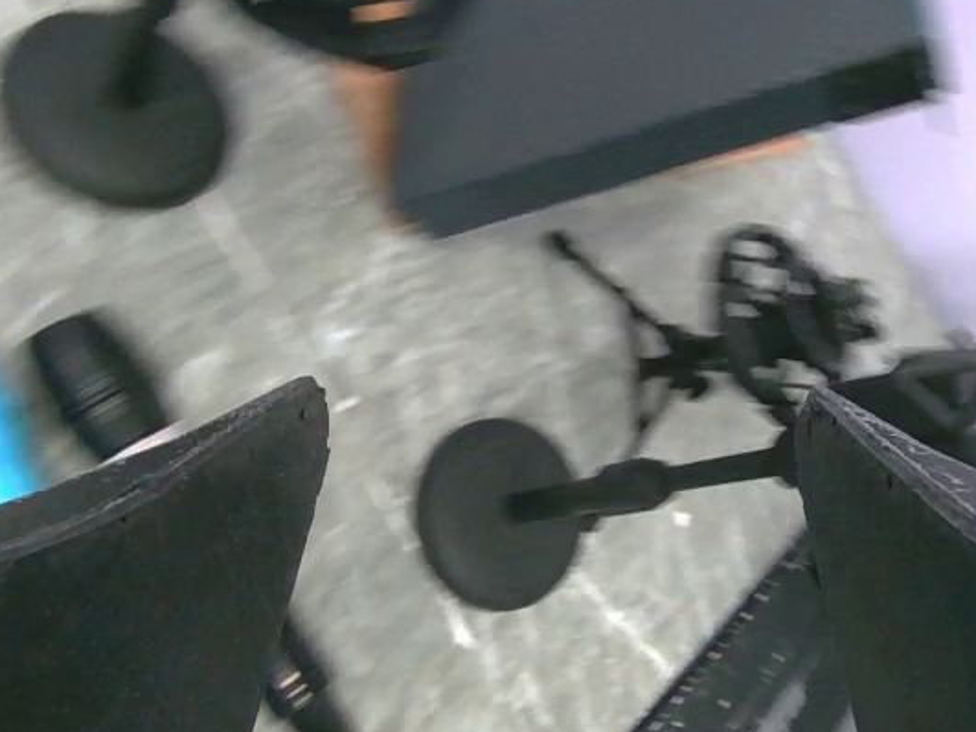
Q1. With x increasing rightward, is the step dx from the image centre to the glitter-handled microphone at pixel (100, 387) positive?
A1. no

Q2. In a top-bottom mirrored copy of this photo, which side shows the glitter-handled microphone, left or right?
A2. left

